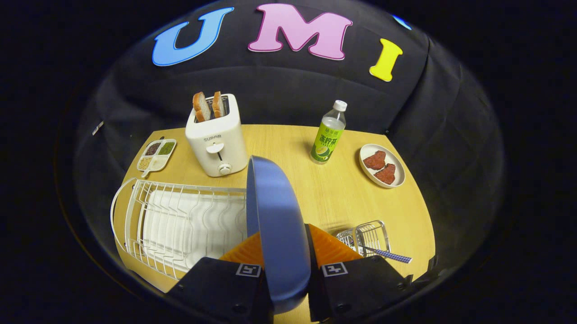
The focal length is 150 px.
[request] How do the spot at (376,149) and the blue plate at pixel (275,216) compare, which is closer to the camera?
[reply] The blue plate at pixel (275,216) is closest.
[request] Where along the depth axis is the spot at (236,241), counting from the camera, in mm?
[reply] Close to 256 millimetres.
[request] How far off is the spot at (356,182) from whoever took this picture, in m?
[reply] Roughly 0.408 metres.
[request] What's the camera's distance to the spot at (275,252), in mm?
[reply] That's 76 millimetres.
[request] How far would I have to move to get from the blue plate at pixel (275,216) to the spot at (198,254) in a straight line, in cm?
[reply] Just about 28.5 centimetres.
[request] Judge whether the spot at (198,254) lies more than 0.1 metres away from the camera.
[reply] Yes
